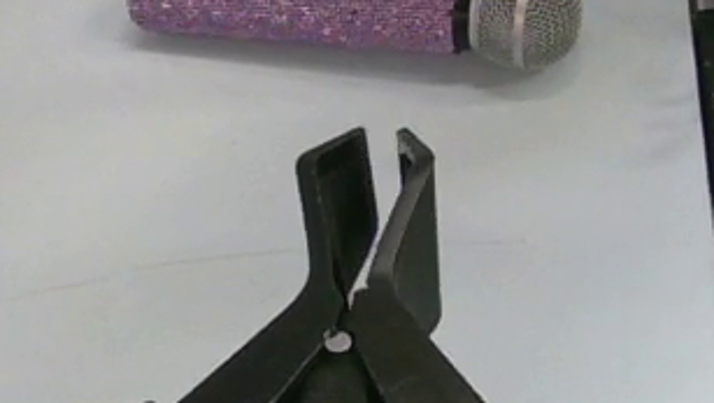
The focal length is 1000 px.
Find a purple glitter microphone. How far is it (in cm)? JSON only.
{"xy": [503, 12], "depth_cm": 47.4}
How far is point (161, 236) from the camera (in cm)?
51.6
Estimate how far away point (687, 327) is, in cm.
44.6
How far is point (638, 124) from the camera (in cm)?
48.7
